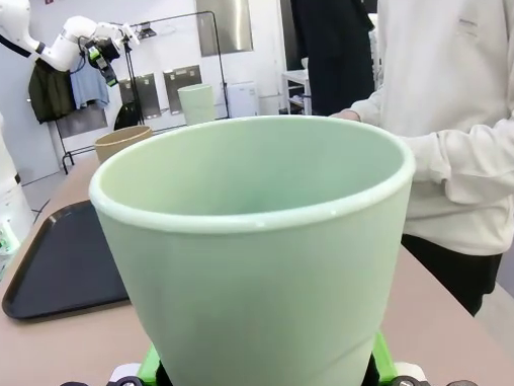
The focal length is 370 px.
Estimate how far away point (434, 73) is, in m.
0.502
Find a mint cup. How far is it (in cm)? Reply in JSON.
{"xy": [252, 230], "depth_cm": 5.7}
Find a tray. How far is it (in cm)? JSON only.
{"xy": [68, 274], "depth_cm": 47.9}
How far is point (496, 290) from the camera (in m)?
1.619
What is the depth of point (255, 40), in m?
3.809
